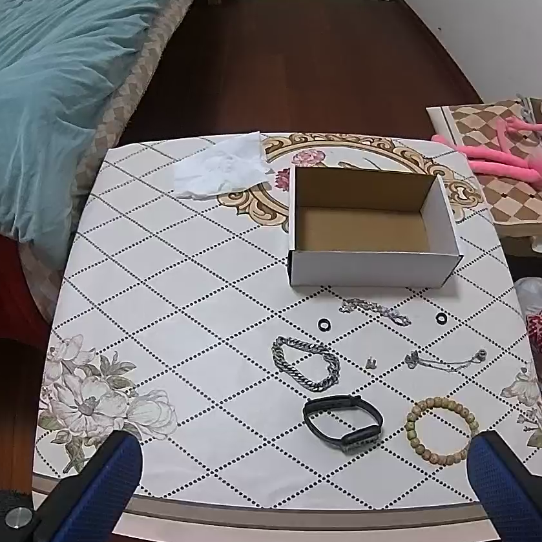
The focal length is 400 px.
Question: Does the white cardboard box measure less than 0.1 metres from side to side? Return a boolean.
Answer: false

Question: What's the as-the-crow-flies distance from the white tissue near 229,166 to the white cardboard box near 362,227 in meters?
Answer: approximately 0.197 metres

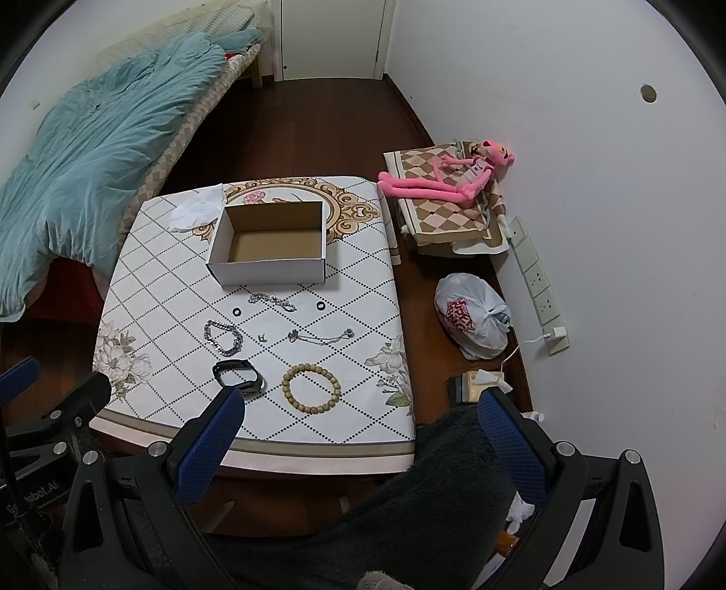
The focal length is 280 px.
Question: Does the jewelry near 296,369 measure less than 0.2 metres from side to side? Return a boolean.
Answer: true

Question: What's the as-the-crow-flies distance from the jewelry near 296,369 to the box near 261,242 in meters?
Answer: approximately 0.235 metres

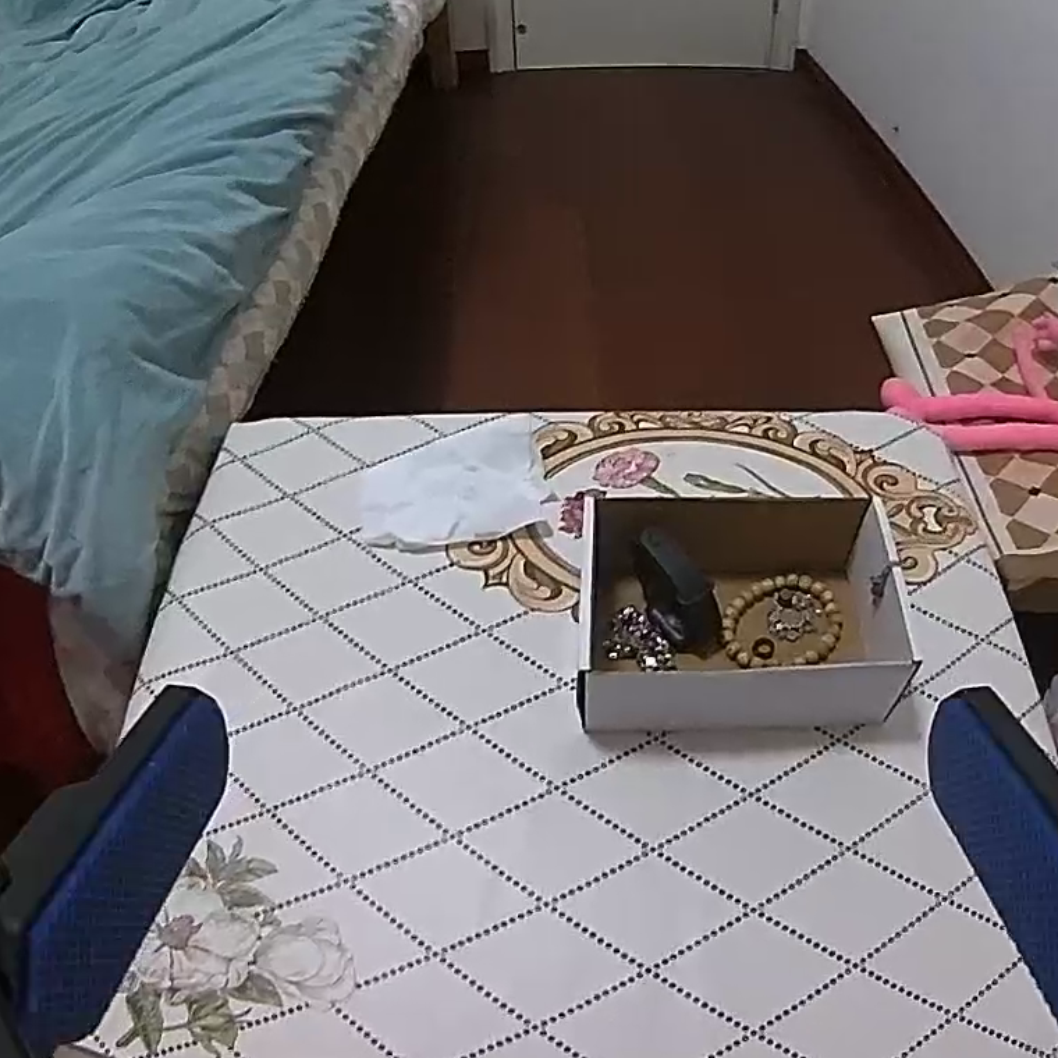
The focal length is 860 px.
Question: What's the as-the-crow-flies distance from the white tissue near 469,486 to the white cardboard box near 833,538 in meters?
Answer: approximately 0.246 metres

